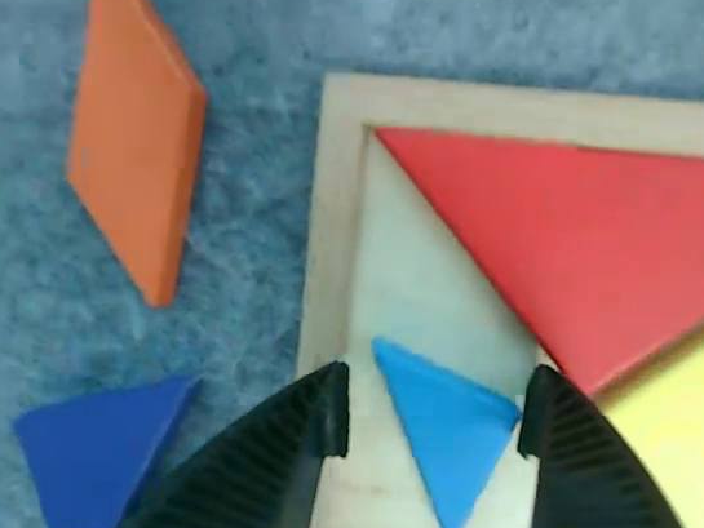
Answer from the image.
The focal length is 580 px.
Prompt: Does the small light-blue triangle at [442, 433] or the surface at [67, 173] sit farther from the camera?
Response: The surface at [67, 173].

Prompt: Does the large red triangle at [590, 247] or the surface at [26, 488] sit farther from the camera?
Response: The surface at [26, 488].

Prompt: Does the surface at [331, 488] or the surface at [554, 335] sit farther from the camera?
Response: The surface at [331, 488].

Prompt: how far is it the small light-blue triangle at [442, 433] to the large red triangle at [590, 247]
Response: 4.9 centimeters.

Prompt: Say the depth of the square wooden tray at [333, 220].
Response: 12.1 centimeters.

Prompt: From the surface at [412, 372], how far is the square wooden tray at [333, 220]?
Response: 3.6 centimeters.

